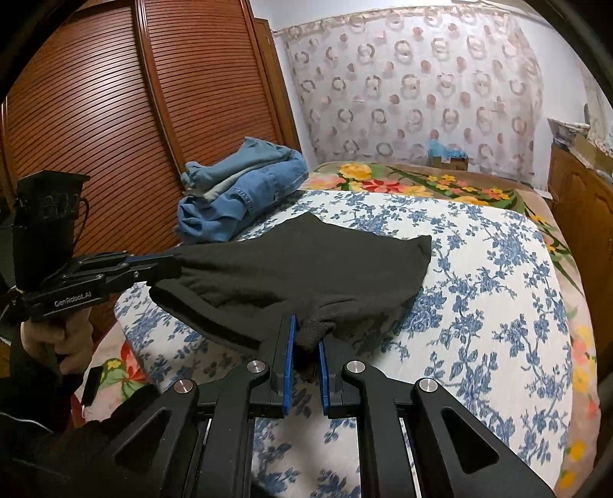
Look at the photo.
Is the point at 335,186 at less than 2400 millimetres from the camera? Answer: yep
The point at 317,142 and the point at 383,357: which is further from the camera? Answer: the point at 317,142
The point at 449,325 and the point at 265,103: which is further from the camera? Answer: the point at 265,103
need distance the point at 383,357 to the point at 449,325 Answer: approximately 77 millimetres
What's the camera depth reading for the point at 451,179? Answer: approximately 1074 millimetres
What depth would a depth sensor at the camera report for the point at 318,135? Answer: approximately 2146 millimetres
